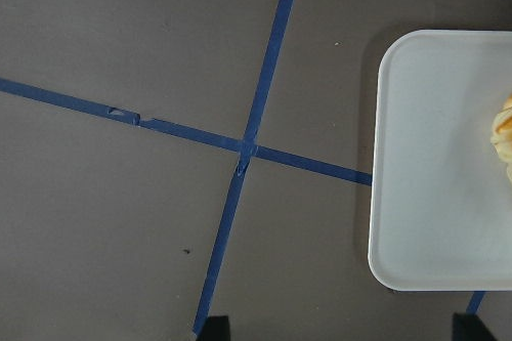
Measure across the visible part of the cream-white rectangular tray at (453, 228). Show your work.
True span: about 22.0 cm
Opposite edges: (499, 32), (499, 289)
Span in the image = 289 - 32 = 257 px
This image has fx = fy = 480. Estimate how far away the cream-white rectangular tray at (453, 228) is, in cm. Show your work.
Depth = focal length * true span / span in the image = 480 * 22.0 / 257 = 41.1 cm
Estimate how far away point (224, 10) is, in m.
0.355
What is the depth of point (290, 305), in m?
0.425
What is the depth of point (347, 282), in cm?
42.1
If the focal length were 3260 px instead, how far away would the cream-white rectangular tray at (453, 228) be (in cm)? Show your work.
Depth = focal length * true span / span in the image = 3260 * 22.0 / 257 = 279.1 cm
